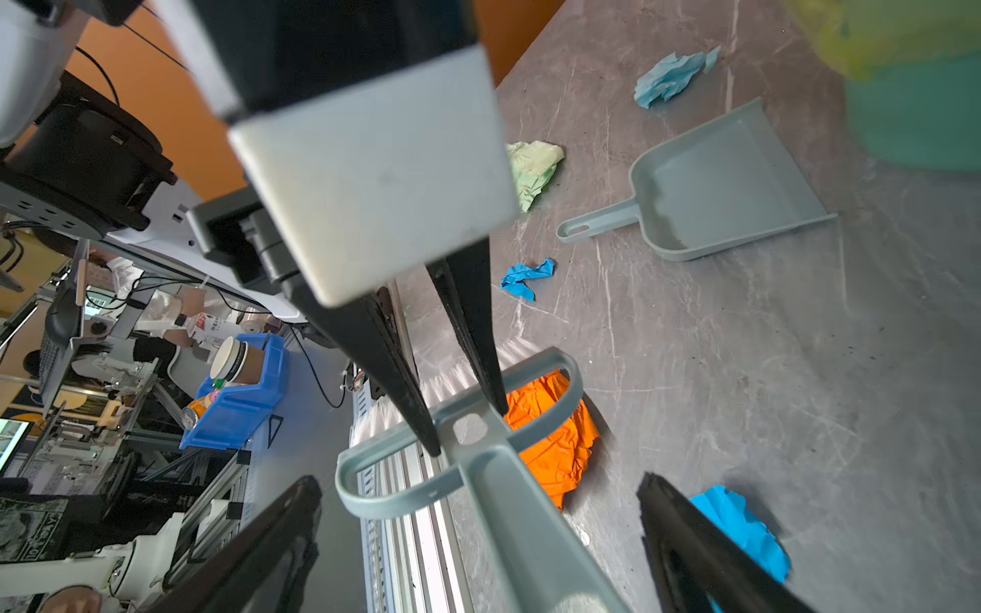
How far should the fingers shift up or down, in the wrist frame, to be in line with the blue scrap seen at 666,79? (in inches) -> up: 4.6
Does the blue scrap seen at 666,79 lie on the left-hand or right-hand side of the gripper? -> right
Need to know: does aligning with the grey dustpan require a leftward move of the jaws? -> No
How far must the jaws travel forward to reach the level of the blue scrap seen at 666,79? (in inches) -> 14.2
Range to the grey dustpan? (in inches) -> 11.5
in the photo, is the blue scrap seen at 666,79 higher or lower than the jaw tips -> Higher
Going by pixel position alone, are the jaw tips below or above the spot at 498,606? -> Above
